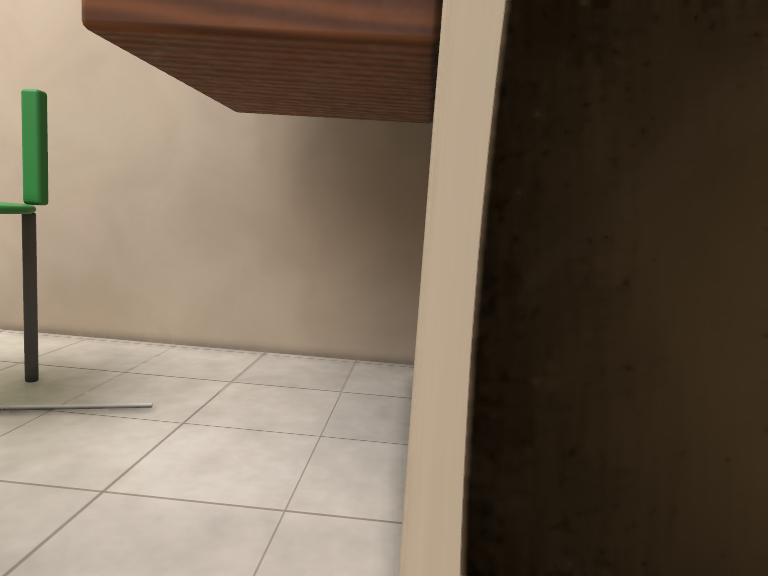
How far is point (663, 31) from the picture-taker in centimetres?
17.8

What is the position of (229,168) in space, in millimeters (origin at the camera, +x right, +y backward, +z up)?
(-522, -1858, 404)

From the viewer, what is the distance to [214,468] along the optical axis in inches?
41.85

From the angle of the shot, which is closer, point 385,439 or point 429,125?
point 385,439

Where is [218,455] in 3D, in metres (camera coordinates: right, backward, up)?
(-0.337, -1.119, -0.341)

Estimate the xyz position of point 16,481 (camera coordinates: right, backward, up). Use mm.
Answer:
(-646, -966, -340)

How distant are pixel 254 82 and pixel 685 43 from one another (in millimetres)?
1198

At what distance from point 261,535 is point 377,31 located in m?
0.816

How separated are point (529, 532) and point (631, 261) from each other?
0.618 feet

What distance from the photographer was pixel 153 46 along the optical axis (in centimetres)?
99.4

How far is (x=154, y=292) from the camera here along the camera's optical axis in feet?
6.343

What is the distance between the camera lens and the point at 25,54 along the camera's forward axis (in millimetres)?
1859

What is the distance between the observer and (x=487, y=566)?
443 millimetres

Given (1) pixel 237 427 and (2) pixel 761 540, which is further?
(1) pixel 237 427

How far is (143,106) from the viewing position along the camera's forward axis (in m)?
1.852

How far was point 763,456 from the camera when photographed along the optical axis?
0.365 feet

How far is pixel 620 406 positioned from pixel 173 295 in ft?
6.312

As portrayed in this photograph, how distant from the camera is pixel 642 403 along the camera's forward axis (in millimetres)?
171

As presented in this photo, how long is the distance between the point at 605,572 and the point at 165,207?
6.326 feet

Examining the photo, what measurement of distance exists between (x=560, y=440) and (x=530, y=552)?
0.277 feet

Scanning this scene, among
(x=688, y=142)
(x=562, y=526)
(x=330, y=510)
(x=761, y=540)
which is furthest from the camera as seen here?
(x=330, y=510)

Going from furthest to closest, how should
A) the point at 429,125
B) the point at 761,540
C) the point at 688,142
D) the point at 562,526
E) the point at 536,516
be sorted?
1. the point at 429,125
2. the point at 536,516
3. the point at 562,526
4. the point at 688,142
5. the point at 761,540

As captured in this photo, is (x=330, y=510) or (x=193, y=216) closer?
(x=330, y=510)
